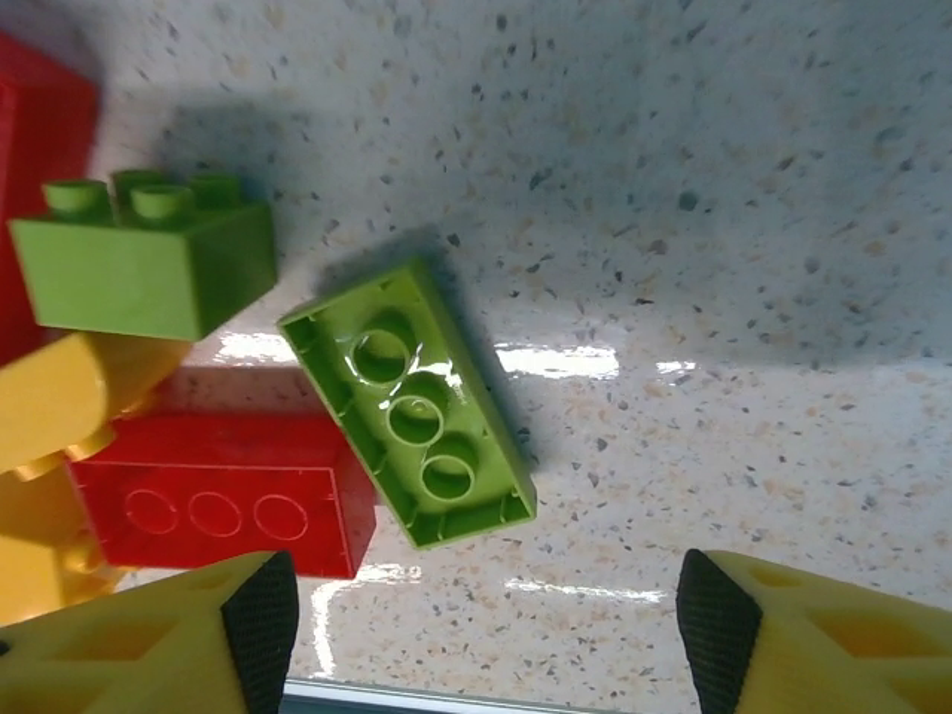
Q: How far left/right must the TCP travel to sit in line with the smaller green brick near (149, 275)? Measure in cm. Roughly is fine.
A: 6 centimeters left
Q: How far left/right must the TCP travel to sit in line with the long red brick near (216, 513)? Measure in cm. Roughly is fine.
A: 6 centimeters left
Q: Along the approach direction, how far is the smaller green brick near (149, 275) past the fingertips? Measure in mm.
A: about 25 millimeters
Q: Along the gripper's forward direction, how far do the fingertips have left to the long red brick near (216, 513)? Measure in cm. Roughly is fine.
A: about 3 centimeters
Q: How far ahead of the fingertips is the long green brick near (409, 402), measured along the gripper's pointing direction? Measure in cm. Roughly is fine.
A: about 4 centimeters
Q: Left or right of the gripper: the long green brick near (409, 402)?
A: left
